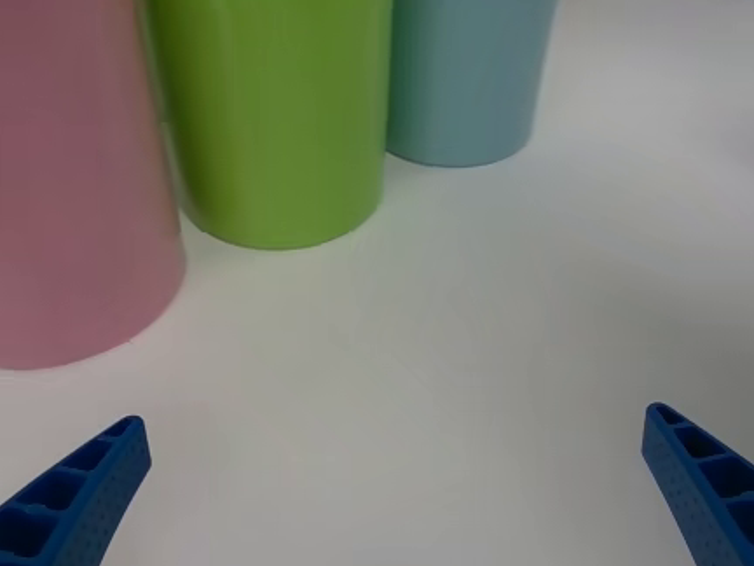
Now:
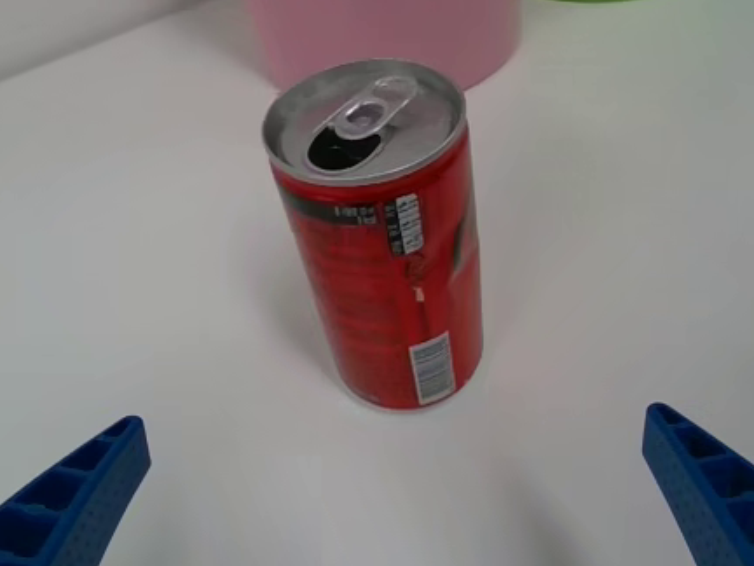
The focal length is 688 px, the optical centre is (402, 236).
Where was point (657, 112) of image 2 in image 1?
[264, 386]
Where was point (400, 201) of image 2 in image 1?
out of view
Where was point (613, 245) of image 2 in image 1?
[172, 543]
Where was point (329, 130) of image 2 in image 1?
out of view
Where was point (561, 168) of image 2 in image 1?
[161, 449]
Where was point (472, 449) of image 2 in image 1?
out of view
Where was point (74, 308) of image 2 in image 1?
out of view
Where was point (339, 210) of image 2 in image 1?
out of view
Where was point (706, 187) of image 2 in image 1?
[271, 478]
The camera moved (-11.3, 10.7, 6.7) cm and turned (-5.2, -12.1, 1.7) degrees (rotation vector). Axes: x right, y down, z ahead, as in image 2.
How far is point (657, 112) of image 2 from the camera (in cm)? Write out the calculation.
Match in image 1: (264, 386)
Lens distortion: small
Without the rotation = (264, 386) rotated by (5.2, 12.1, -1.7) degrees = (416, 321)
Shift in x = 416 - 657 = -241 px
Pixels from centre = 416 - 402 = 14 px
Depth = (focal length * move right - pixels from centre * move ahead) / shift = (688 * (-11.3) - 14 * 6.7) / (-241) = (-7774.4 - 93.8) / (-241) = -7868.2 / (-241) = 32.6 cm
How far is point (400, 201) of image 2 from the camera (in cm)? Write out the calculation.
Match in image 1: out of view, so can't triangulate
Depth by eye ~ 16.0 cm
